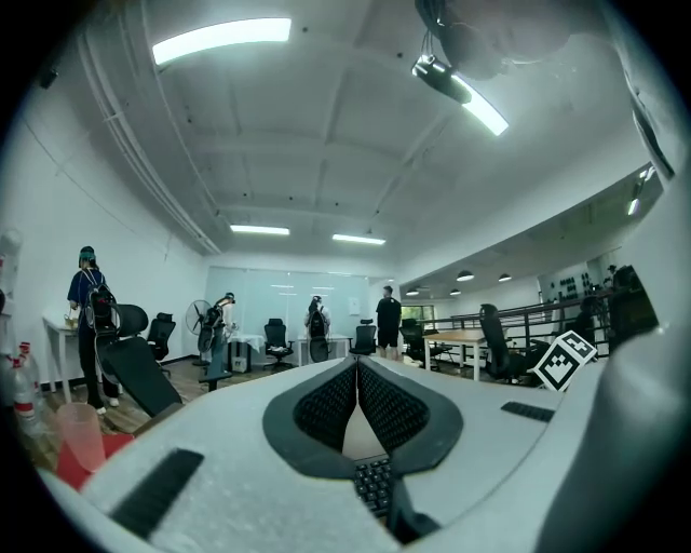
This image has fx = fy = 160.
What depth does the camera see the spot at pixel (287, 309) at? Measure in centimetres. about 383.4 cm
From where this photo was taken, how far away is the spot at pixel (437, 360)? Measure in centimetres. about 303.0 cm
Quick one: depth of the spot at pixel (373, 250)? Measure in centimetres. about 499.1 cm
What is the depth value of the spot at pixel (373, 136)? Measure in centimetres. about 209.8 cm
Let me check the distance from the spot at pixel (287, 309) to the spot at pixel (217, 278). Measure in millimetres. about 2026 mm
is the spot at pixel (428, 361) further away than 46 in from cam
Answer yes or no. yes
